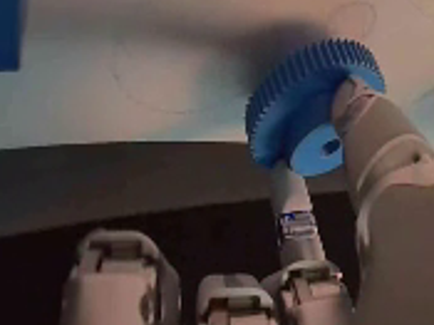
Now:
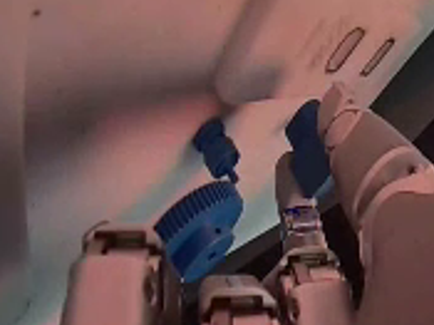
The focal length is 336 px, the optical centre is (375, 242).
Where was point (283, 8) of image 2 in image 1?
out of view
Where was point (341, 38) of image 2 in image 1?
out of view
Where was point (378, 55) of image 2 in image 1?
out of view
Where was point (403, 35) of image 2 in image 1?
out of view
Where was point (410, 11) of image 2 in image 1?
out of view
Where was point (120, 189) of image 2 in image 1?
out of view
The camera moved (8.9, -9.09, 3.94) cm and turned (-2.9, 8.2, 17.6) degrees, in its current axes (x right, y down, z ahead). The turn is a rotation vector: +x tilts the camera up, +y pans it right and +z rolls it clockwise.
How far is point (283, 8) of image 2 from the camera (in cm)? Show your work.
In image 1: out of view, so can't triangulate
Depth ≈ 9.7 cm
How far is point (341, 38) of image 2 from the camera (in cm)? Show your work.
In image 1: out of view, so can't triangulate
Depth ≈ 13.7 cm
